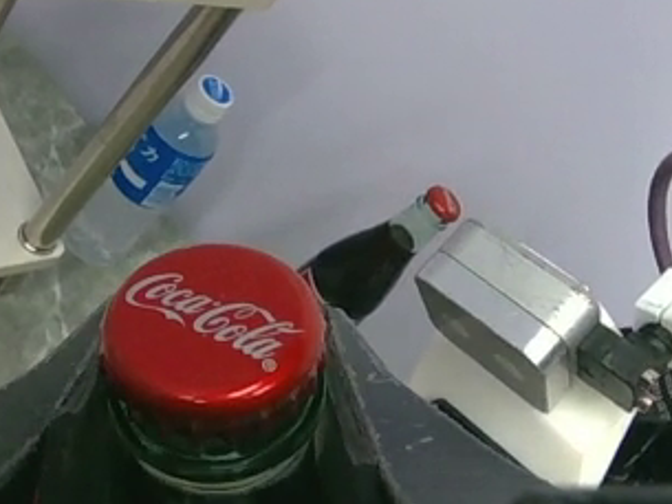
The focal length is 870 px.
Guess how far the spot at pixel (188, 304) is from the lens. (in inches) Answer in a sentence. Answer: The spot at pixel (188, 304) sits about 4.3 inches away.
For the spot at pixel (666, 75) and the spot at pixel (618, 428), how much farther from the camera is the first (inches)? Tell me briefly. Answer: Just about 15.3 inches.
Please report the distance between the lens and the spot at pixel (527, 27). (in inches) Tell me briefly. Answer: 25.4 inches or so.
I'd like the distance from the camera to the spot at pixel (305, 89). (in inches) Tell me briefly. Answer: Depth: 29.2 inches.
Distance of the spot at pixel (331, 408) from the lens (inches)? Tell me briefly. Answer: 4.1 inches or so.
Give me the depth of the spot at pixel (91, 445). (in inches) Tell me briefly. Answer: 3.3 inches from the camera.
